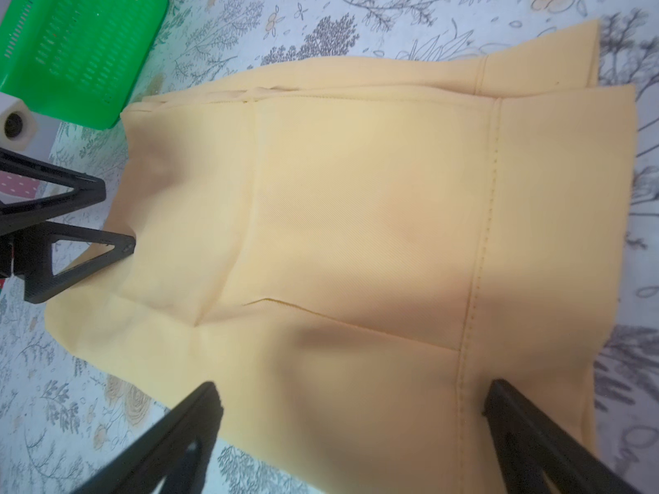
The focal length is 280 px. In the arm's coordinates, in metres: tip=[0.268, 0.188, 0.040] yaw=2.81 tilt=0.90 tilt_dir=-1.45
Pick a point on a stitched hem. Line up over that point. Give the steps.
Stitched hem: pixel (472, 300)
Spot straight below the gripper: (384, 389)
Error right in the picture: about 0.039 m
Error up in the picture: about 0.032 m
Picture right, in the arm's axes = (cos(yaw), sin(yaw)) = (cos(2.81), sin(2.81)) = (-0.946, 0.326)
Picture up, in the arm's axes = (-sin(yaw), cos(yaw)) = (-0.326, -0.946)
Move = error right * picture right + error up * picture up = 0.039 * (-0.946, 0.326) + 0.032 * (-0.326, -0.946) = (-0.047, -0.018) m
New position = tip + move = (0.268, 0.188) + (-0.047, -0.018) = (0.221, 0.170) m
Length of the move = sqrt((-0.047)^2 + (-0.018)^2) = 0.050 m
Lined up to begin with (within 0.02 m)? 0.050 >= 0.02, so no
